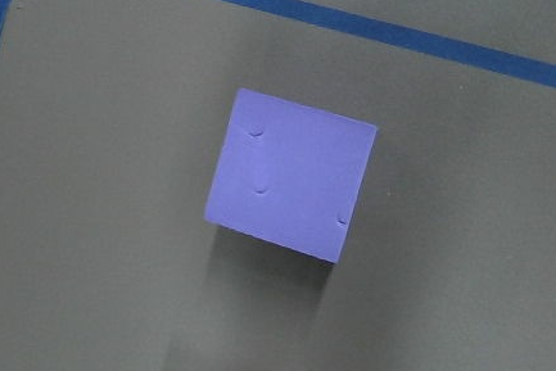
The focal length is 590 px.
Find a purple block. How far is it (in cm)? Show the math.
Position in the image: (292, 163)
Endpoints: (220, 155), (357, 194)
Span in the image = sqrt((357 - 220)**2 + (194 - 155)**2) = 142 px
True span ~ 6.0 cm
Depth = focal length * true span / span in the image = 590 * 6.0 / 142 = 24.9 cm
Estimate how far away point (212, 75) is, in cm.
31.8
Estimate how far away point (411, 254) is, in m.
0.30
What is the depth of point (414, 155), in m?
0.29
